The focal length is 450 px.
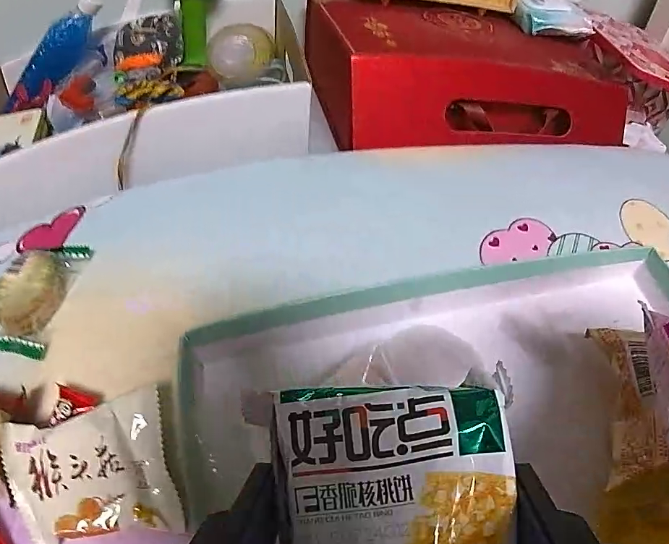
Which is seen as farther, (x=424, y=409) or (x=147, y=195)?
(x=147, y=195)

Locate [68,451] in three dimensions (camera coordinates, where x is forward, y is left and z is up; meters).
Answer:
(0.160, 0.121, -0.071)

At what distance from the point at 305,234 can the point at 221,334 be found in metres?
0.097

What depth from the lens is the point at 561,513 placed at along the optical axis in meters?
0.077

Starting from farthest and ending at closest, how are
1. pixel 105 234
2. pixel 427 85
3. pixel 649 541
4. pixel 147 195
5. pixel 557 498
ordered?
pixel 427 85
pixel 147 195
pixel 105 234
pixel 557 498
pixel 649 541

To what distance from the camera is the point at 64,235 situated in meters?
0.273

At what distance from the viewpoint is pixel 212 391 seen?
197 millimetres

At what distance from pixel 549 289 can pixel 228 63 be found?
32.8cm

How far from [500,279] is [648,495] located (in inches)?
5.45

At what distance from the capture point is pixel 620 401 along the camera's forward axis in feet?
0.583

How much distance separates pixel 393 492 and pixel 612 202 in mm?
322

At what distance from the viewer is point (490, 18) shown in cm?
48.6

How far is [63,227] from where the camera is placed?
0.919 ft

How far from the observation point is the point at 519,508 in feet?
0.283

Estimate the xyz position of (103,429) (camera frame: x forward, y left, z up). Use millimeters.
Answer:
(169, 105, -64)

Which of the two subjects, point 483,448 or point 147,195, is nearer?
point 483,448

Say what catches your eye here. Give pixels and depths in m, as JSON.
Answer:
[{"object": "white pack", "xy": [92, 477], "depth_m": 0.158}, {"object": "tray", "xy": [646, 267], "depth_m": 0.250}, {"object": "white bin", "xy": [219, 108], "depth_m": 0.318}, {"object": "round cake", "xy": [27, 296], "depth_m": 0.220}, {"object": "red box", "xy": [465, 79], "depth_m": 0.381}, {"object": "table", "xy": [320, 209], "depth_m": 0.290}]

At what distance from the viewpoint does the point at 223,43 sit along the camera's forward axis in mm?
368
